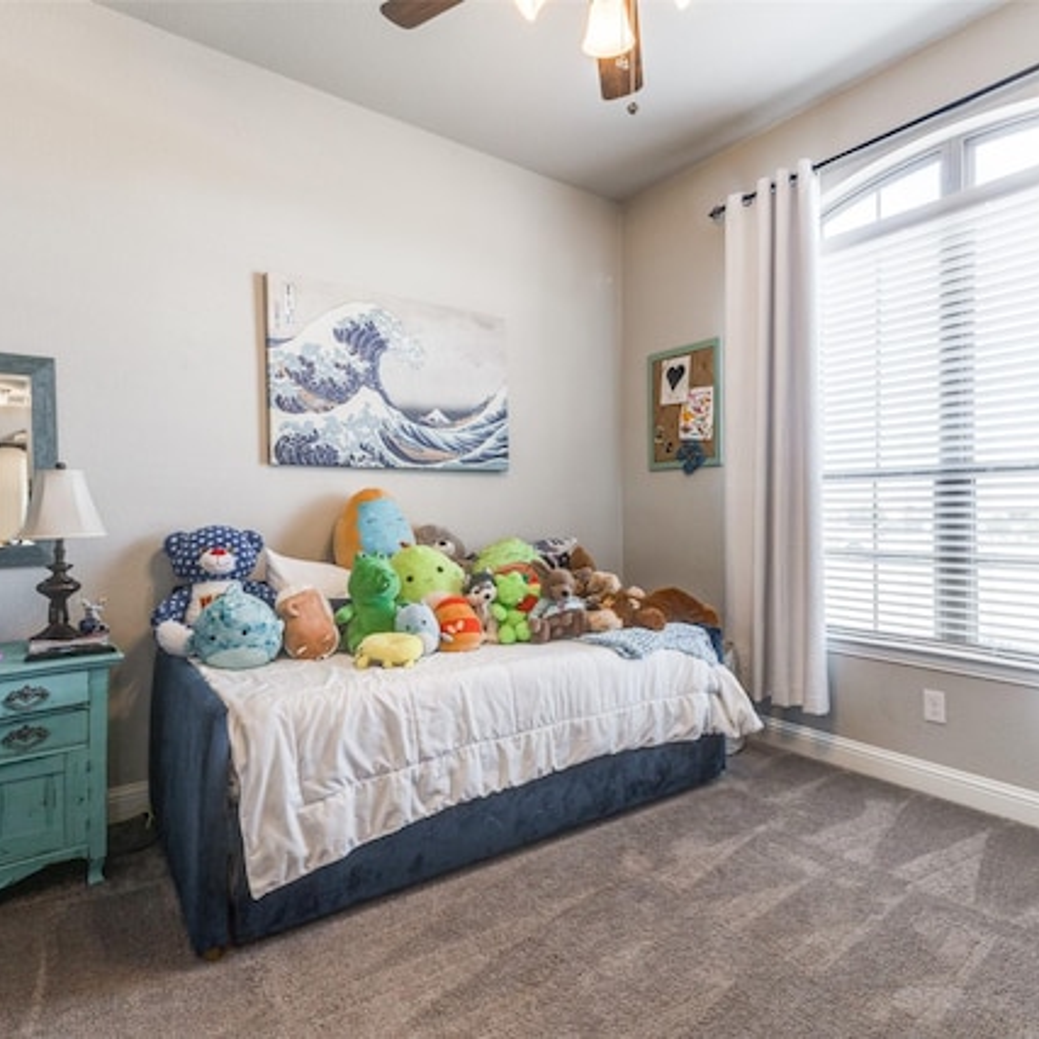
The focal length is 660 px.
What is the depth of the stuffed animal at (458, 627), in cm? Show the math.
Edge pixels: (458, 595), (458, 652)
True size ≈ 19.2 cm
Apparent size = 652 − 595 = 57 px
Distance from the camera = focal length × true size ÷ apparent size = 660 × 19.2 ÷ 57 = 222.3 cm
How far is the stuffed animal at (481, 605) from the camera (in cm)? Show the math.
Edge pixels: (485, 572), (486, 640)
True size ≈ 24.8 cm
Apparent size = √((486 − 485)² + (640 − 572)²) = 68 px
Distance from the camera = focal length × true size ÷ apparent size = 660 × 24.8 ÷ 68 = 240.7 cm
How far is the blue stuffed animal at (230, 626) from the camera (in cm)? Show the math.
Edge pixels: (191, 626), (283, 626)
True size ≈ 26.9 cm
Apparent size = 283 − 191 = 92 px
Distance from the camera = focal length × true size ÷ apparent size = 660 × 26.9 ÷ 92 = 193.0 cm
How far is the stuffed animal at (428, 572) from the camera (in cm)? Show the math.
Edge pixels: (396, 574), (466, 574)
True size ≈ 26.0 cm
Apparent size = 466 − 396 = 70 px
Distance from the camera = focal length × true size ÷ apparent size = 660 × 26.0 ÷ 70 = 245.1 cm
